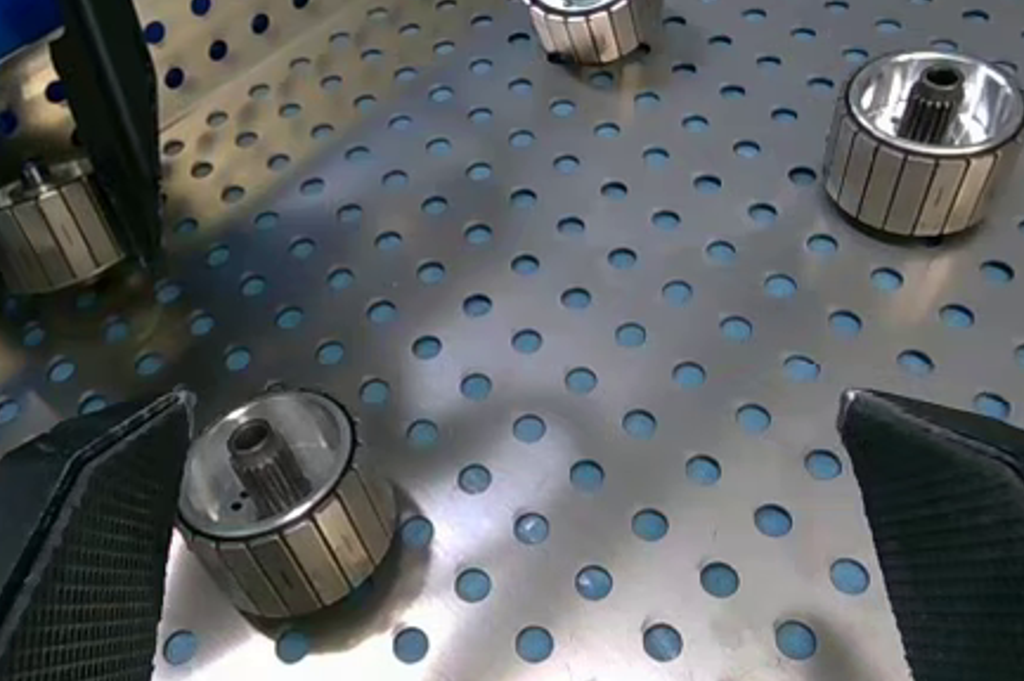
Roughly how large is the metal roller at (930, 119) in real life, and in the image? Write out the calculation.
Real size ≈ 3.7 cm
Endpoints: (902, 235), (947, 56)
Apparent size = √((947 − 902)² + (235 − 56)²) = 185 px
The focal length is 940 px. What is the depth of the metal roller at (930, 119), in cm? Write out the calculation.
Distance = focal length × real size ÷ apparent size = 940 × 3.7 ÷ 185 = 18.8 cm
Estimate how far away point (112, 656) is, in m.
0.077
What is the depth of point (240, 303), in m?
0.227
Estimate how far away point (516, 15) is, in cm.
27.9
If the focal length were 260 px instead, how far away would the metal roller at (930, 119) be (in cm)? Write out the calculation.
Distance = focal length × real size ÷ apparent size = 260 × 3.7 ÷ 185 = 5.2 cm
